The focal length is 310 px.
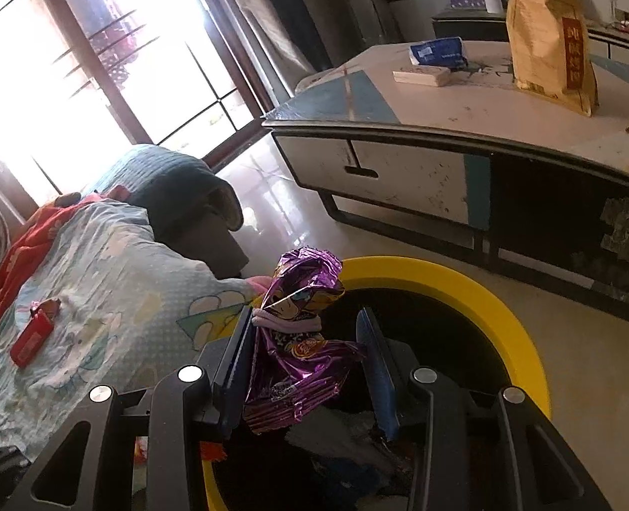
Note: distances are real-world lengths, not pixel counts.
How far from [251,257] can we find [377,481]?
3.248ft

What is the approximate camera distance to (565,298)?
0.581 meters

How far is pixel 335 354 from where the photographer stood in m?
0.105

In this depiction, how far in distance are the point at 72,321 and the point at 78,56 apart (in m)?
1.721

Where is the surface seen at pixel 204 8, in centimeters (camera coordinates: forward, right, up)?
(137.1, -69.0, 154.9)

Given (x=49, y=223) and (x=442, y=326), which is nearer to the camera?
(x=442, y=326)

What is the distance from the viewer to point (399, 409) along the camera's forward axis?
6.8 cm

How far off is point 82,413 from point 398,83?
86.0 cm

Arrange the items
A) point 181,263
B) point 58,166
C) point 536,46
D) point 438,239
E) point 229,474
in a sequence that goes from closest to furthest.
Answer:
point 229,474, point 181,263, point 536,46, point 438,239, point 58,166

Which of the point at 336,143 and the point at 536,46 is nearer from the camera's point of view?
the point at 536,46

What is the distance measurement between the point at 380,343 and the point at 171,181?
2.832 feet

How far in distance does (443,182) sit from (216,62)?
1.788 meters

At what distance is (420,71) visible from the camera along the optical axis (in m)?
0.634

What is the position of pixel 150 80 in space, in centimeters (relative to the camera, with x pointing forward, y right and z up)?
(144.4, -99.6, 105.4)

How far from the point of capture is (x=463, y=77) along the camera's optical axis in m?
0.606

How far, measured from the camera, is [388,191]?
761mm

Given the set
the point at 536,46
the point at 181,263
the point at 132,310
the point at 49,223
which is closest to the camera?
the point at 132,310

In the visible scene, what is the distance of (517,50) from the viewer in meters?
0.412

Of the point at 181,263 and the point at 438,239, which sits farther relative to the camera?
the point at 438,239

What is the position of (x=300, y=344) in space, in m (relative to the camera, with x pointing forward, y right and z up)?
(0.106, -0.005, -0.032)

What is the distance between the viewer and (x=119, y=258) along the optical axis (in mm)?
320

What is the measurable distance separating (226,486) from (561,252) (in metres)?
0.663

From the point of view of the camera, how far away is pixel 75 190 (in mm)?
1367
